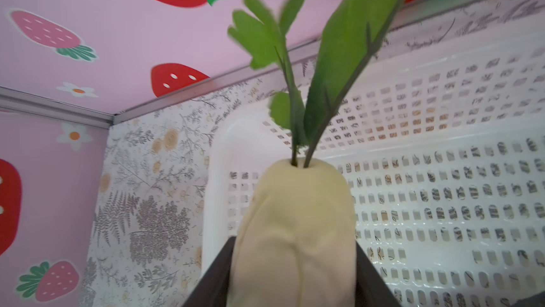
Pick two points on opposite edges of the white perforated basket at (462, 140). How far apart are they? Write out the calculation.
Real size ~ 19.7 cm
Edge pixels: (449, 41), (514, 301)
Size in the image = sqrt((514 - 449)**2 + (301 - 41)**2) = 268 px
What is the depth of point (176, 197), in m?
0.363
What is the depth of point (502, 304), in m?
0.171
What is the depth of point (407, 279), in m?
0.201
